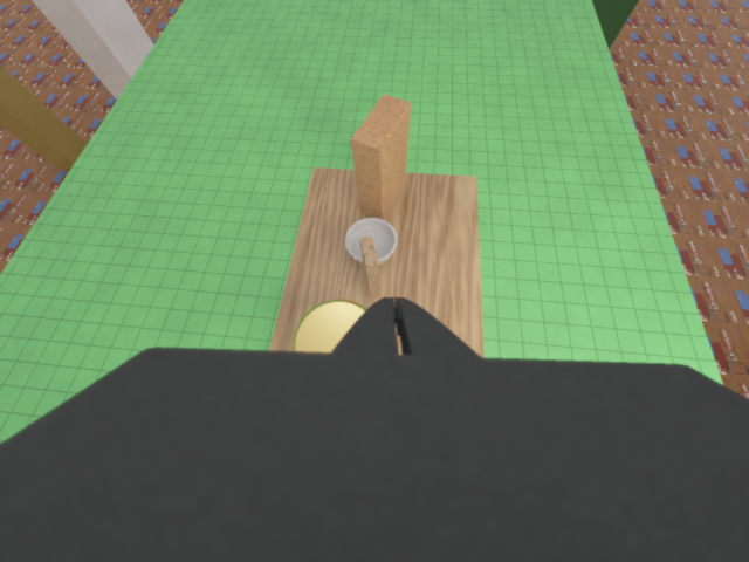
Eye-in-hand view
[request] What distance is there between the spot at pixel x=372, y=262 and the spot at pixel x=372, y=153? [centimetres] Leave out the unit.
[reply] 11.8
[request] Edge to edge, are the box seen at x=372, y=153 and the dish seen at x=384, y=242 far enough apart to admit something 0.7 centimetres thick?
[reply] yes
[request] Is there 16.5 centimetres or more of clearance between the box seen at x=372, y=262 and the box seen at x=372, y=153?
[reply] no
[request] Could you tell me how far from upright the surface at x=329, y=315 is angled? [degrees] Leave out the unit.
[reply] 90
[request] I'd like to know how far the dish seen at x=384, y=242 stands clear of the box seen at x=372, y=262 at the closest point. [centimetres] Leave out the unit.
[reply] 0.6
